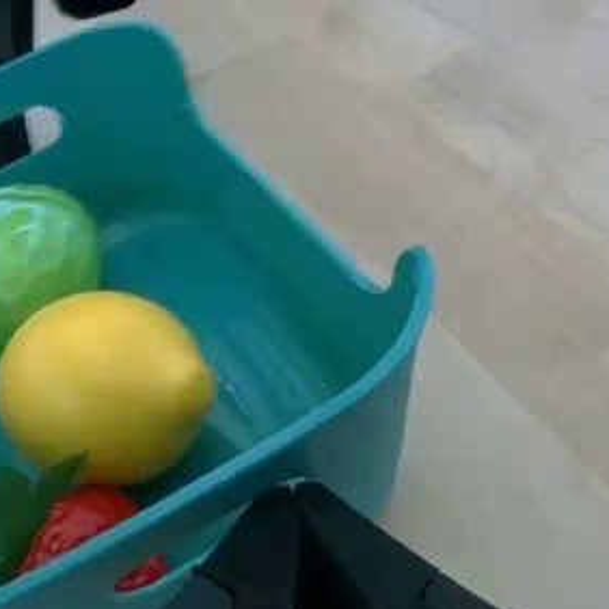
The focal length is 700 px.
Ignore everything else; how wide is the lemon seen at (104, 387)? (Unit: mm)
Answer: 46 mm
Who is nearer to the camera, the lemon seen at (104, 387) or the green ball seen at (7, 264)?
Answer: The lemon
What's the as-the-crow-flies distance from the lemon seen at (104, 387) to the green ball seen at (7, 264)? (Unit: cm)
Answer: 5.2 cm
